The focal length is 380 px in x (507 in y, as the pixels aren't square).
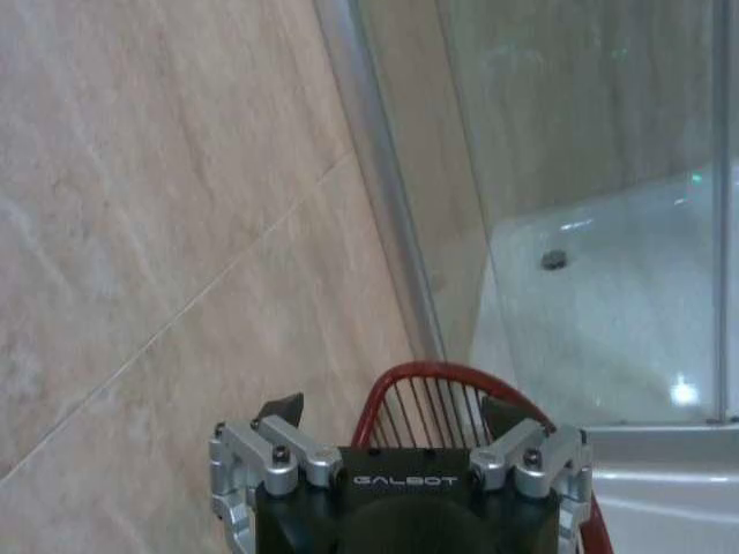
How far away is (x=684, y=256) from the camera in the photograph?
1.300 feet

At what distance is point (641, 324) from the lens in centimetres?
43.5

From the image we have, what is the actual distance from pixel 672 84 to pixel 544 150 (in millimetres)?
116

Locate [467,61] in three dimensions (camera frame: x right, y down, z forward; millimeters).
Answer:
(101, -179, 405)

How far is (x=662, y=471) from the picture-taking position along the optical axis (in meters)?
0.487

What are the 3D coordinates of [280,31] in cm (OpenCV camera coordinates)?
(-8.4, -17.1, 33.9)

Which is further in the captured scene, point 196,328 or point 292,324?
point 292,324

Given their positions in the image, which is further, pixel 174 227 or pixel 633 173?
pixel 633 173

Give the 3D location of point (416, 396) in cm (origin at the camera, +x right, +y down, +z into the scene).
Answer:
(5.9, 11.6, 51.5)

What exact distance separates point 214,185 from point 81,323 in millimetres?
106

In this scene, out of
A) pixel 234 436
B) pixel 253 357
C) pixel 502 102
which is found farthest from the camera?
pixel 502 102

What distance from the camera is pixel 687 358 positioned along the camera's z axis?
0.430 meters

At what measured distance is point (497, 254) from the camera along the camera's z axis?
0.469m

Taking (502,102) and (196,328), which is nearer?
(196,328)

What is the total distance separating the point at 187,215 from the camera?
0.244 metres

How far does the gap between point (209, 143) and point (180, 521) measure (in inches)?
7.23

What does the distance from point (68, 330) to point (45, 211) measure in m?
0.044

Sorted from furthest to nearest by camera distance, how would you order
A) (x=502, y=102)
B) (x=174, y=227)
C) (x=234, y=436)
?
(x=502, y=102) > (x=174, y=227) > (x=234, y=436)

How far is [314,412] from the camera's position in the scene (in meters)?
0.339

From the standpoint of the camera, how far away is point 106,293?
0.198 meters

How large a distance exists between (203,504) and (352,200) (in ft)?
0.899

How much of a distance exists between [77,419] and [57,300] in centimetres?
4.4

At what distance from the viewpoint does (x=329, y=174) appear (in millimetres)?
392
